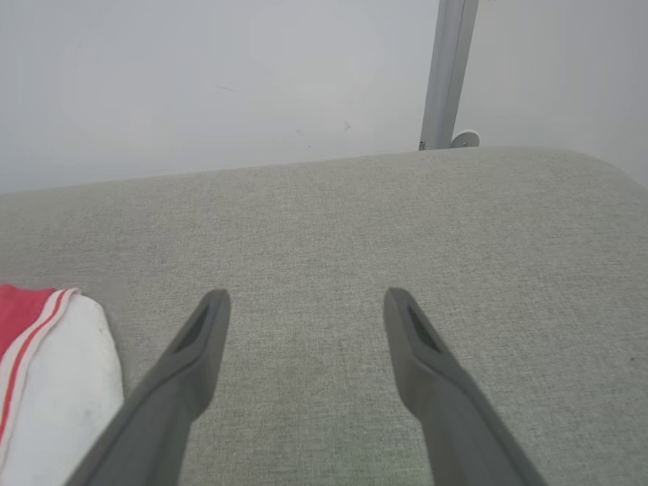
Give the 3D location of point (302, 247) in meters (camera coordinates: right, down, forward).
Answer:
(-0.015, 0.003, 0.257)

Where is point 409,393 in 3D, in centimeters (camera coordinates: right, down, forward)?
(1.9, 3.4, 8.8)

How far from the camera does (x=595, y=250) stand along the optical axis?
25.7cm

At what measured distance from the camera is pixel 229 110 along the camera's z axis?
0.468 meters

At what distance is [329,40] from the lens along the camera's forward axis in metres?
0.436

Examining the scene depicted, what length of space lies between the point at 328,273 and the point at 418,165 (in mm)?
155

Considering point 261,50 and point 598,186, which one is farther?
point 261,50

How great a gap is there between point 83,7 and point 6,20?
84mm

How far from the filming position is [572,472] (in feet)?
0.531

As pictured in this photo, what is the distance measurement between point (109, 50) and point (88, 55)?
25 mm

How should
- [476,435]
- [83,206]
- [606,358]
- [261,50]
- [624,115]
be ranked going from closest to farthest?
[476,435]
[606,358]
[83,206]
[261,50]
[624,115]

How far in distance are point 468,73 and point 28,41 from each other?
0.526 m

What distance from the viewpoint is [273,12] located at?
1.334 feet

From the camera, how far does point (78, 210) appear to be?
0.300 metres

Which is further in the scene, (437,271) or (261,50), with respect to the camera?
(261,50)

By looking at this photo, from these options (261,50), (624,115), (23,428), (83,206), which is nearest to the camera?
(23,428)

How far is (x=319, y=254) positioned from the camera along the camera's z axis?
0.253 m

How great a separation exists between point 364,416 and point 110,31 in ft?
1.478

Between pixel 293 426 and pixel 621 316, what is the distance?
189 millimetres

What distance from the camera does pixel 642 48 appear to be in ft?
1.698

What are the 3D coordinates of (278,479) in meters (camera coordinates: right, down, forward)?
(-0.019, 0.100, 0.160)

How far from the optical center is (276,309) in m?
0.220
